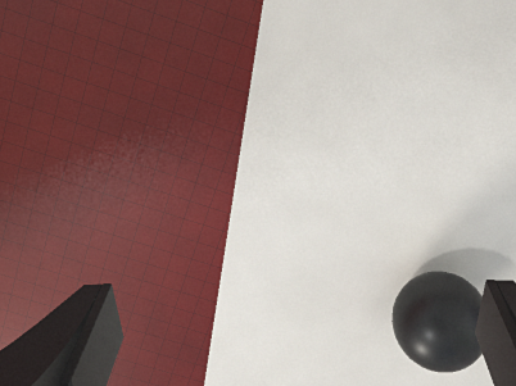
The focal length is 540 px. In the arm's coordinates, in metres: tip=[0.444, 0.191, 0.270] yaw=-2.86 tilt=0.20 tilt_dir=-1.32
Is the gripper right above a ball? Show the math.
Ball: at (438, 321)
Going straight down, the gripper lands at: (296, 107)
Gap right in the picture ≈ 0.077 m
Gap up in the picture ≈ -0.107 m
Picture right, in the arm's axes = (cos(yaw), sin(yaw)) = (cos(-2.86), sin(-2.86)) = (-0.961, -0.278)
Picture up, in the arm's axes = (-sin(yaw), cos(yaw)) = (0.278, -0.961)
Move = gap right × picture right + gap up × picture up = 0.077 × (-0.961, -0.278) + (-0.107) × (0.278, -0.961) = (-0.104, 0.081) m
Target = tip + move = (0.444, 0.191) + (-0.104, 0.081) = (0.340, 0.272) m
Distance to move = √((-0.104)² + 0.081²) = 0.132 m
Lined up (within 0.02 m)? 0.132 ≥ 0.02, so no
